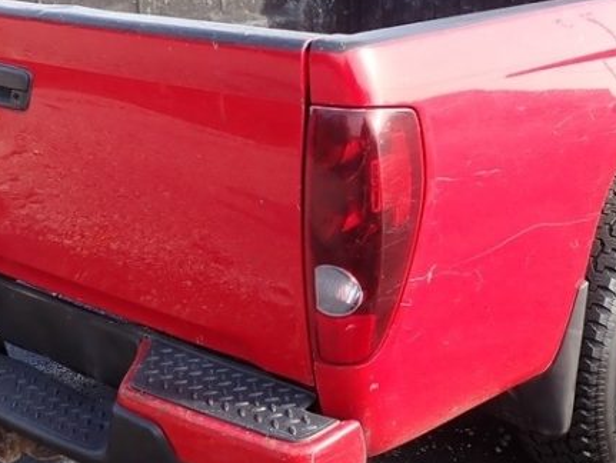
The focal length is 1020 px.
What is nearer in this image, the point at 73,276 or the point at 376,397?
the point at 376,397

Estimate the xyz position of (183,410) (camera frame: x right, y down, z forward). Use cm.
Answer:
(-25, 36, 213)

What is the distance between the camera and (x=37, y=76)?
234 centimetres

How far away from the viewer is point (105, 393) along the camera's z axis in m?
2.67

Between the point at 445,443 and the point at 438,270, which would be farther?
the point at 445,443

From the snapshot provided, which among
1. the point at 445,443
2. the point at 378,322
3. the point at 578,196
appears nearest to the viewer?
the point at 378,322

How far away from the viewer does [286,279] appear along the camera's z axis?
2052 mm

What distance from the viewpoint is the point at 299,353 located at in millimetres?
2107

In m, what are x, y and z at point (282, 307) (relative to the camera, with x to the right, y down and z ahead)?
(-0.05, 0.15, 2.09)

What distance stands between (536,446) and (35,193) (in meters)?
1.49

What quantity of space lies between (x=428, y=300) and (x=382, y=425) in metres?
0.28

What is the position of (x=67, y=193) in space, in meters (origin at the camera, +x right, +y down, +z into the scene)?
(-0.55, -0.09, 2.41)

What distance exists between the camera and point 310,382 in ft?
6.97

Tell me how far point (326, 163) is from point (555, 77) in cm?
66

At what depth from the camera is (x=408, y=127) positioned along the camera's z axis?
1923mm

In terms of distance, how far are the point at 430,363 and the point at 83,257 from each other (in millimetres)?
856

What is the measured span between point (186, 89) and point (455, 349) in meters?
0.79

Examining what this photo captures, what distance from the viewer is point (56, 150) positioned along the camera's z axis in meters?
2.38

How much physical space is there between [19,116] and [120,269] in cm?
43

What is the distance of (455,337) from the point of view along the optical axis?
86.4 inches

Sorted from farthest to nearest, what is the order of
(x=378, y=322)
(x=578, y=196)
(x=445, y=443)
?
1. (x=445, y=443)
2. (x=578, y=196)
3. (x=378, y=322)

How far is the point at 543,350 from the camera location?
8.08 feet
